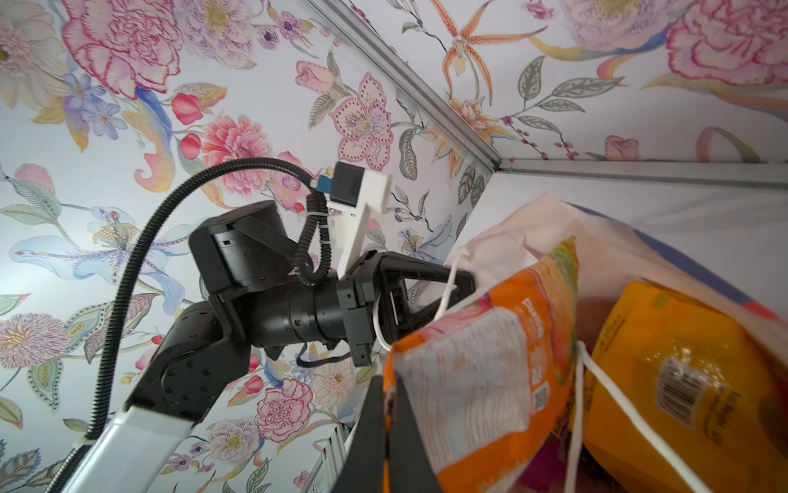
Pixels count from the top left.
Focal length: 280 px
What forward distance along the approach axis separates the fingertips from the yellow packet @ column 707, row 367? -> Approx. 0.034 metres
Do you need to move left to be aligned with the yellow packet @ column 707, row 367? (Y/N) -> N
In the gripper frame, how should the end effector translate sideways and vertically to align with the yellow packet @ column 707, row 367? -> Right: 0.167 metres / down: 0.033 metres
